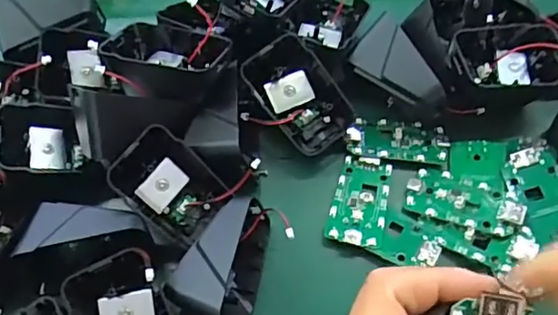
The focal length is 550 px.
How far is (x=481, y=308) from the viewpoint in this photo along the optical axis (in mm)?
177

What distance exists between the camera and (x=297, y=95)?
34.5cm

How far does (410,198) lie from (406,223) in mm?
16

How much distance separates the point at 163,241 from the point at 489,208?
18.5 centimetres

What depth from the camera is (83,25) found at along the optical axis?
36.3 cm

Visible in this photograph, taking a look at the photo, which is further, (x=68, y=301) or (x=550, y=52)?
(x=550, y=52)

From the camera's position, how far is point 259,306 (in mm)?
319

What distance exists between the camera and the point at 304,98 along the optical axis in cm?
34.5

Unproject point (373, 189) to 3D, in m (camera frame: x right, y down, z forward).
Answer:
(0.056, 0.019, 0.331)

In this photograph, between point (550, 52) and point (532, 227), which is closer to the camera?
point (532, 227)

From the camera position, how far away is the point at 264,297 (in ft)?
1.057

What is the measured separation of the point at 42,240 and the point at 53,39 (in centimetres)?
13.0

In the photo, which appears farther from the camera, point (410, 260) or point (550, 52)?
point (550, 52)

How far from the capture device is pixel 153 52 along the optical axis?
0.337 meters

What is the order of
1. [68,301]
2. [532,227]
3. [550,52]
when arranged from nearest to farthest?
[68,301] < [532,227] < [550,52]

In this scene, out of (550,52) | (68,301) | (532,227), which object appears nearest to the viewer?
(68,301)

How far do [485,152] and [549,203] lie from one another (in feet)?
0.155

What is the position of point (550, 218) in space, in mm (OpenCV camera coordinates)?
(149, 33, 305)

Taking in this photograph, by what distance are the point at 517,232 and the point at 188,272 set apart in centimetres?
17.8

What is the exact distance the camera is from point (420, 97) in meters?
0.324

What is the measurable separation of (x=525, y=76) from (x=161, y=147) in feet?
0.733

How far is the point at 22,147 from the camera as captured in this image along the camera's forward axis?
1.032 feet

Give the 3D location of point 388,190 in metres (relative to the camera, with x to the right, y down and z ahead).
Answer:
(0.065, 0.020, 0.328)
